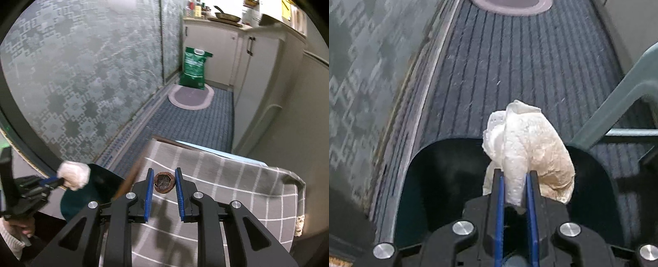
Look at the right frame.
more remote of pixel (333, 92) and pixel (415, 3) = Pixel (415, 3)
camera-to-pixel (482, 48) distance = 79 centimeters
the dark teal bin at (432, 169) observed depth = 29 centimeters
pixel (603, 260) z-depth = 6 centimeters
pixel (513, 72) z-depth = 74 centimeters
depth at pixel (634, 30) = 71 centimeters
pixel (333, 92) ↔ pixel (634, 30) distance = 83 centimeters
